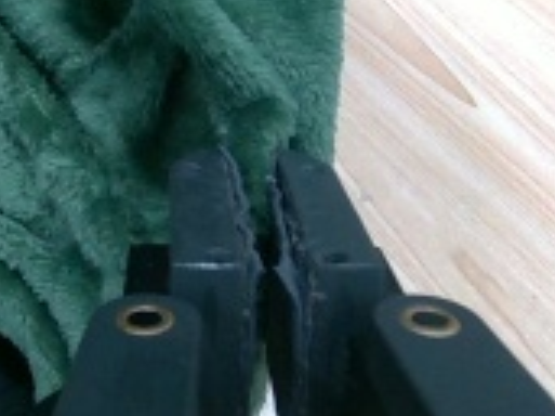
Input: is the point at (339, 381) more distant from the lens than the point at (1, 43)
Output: No
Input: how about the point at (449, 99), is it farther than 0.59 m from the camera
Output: No
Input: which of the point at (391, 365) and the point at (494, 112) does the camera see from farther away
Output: The point at (494, 112)
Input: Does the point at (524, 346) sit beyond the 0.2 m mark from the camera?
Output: Yes
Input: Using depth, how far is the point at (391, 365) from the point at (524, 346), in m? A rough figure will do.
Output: 0.19 m
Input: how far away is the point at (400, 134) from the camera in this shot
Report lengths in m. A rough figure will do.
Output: 0.27 m
